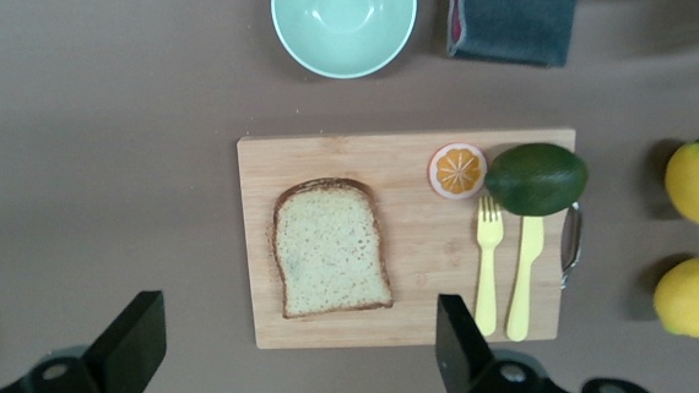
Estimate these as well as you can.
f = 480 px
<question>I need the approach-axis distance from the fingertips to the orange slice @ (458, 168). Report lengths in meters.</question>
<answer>About 0.30 meters.</answer>
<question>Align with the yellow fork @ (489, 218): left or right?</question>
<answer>Right.</answer>
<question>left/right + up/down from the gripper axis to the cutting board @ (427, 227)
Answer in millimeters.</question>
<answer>106 millimeters to the right, 72 millimeters down.</answer>
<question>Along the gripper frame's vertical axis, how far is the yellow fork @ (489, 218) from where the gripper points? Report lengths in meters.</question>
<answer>0.06 meters down.</answer>
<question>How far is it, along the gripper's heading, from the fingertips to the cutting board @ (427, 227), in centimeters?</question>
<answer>About 31 centimeters.</answer>
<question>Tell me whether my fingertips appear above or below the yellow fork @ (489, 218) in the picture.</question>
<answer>Below.</answer>
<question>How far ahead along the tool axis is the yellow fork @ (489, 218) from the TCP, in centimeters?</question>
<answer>About 30 centimeters.</answer>
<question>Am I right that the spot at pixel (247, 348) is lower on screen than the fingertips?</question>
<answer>Yes.</answer>
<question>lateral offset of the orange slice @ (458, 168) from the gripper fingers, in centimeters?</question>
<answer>13 centimeters to the right.</answer>
